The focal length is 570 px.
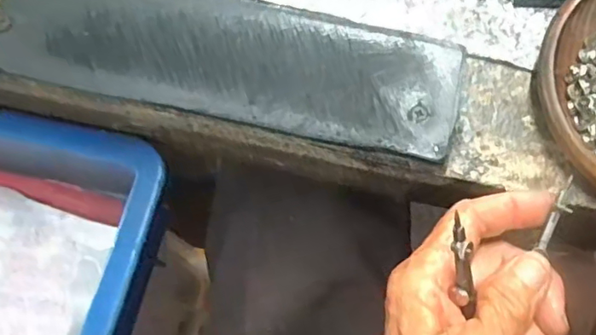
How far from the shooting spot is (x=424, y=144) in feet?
0.77

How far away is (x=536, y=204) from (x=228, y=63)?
0.14 m

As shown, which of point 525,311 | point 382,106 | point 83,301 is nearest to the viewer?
point 525,311

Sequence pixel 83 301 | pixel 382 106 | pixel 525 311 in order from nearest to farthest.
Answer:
pixel 525 311 → pixel 382 106 → pixel 83 301

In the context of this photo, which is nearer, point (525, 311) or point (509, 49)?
point (525, 311)

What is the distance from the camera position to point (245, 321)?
286 millimetres

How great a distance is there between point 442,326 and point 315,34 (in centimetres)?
13.5

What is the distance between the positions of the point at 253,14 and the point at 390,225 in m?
0.13

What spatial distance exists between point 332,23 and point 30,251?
0.23m

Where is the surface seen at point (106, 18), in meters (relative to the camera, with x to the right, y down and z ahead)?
(-0.087, -0.068, 0.264)

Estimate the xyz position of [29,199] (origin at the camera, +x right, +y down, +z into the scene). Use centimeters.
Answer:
(-16.4, 2.0, 36.2)

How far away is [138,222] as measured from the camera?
0.28m

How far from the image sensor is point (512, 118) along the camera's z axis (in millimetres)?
247

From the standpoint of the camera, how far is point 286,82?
248 mm

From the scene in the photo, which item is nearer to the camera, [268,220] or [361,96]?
[361,96]

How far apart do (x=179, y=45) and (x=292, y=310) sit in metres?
0.14

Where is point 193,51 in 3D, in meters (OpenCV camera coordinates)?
(-0.046, -0.052, 0.255)

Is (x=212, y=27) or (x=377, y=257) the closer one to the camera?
(x=212, y=27)

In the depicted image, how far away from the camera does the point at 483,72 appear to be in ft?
0.84

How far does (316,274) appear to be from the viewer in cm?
29.9

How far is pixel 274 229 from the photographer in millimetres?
300

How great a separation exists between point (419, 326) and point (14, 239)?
0.27 m

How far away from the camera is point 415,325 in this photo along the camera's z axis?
0.20 metres
